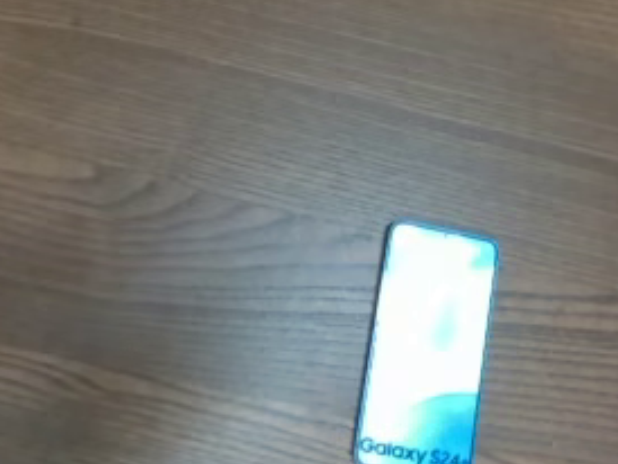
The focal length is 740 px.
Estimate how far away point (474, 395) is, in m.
0.472
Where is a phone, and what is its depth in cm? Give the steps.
Position in the image: (440, 260)
Edges: (371, 343), (483, 360)
Size in pixels = √((483 - 371)² + (360 - 343)²) = 113 px
Physical size ≈ 7.4 cm
Depth = focal length · physical size / size in pixels = 740 · 7.4 / 113 = 48.5 cm
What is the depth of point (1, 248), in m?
0.460
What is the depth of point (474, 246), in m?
0.490
